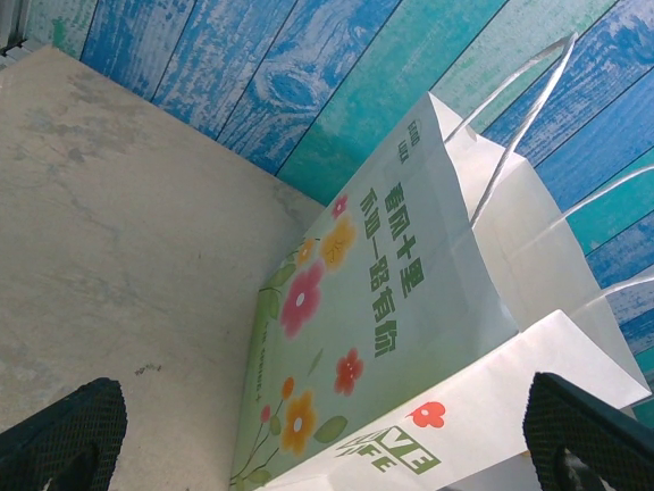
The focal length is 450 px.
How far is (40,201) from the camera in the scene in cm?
38.6

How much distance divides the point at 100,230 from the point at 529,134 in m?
0.524

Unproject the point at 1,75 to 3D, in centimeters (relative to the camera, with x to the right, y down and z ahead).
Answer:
(-33.4, -17.4, 44.7)

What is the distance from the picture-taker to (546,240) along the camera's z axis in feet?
1.005

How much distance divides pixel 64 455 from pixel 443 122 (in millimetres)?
295

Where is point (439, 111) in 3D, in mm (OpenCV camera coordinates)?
(80, -94, 313)

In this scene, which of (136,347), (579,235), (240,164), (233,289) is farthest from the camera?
(579,235)

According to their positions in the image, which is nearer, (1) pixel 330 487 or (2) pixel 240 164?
(1) pixel 330 487

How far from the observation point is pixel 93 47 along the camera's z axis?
21.13 inches

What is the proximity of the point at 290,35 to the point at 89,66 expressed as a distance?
0.260m

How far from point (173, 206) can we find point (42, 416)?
0.425 m

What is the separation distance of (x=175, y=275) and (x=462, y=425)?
28.8 centimetres

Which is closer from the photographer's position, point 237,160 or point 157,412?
point 157,412

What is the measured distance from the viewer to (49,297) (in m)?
0.342

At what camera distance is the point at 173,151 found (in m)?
0.529

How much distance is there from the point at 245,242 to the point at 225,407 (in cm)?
19.5

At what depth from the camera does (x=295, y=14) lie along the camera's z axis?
50.5 cm

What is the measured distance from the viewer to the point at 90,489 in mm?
82

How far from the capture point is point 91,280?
1.216ft

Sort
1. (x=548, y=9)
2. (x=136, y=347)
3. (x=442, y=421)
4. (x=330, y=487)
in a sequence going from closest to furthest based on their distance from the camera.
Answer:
(x=442, y=421), (x=330, y=487), (x=136, y=347), (x=548, y=9)

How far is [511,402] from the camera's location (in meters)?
0.243

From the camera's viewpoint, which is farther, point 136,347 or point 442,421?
point 136,347

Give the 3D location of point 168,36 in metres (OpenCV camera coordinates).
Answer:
(-0.190, -0.250, 0.526)
